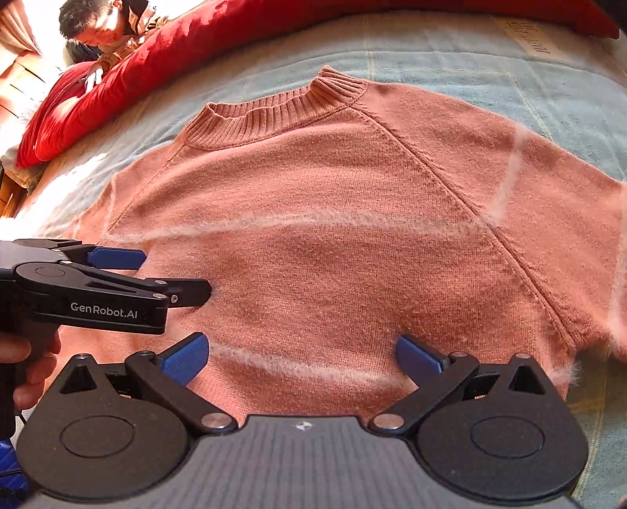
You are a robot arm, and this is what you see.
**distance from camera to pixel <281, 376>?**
14.7 cm.

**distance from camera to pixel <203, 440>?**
4.9 cm.

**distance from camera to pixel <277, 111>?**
24.0 cm.

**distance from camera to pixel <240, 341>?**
16.3 cm.

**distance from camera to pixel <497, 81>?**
19.3 cm.

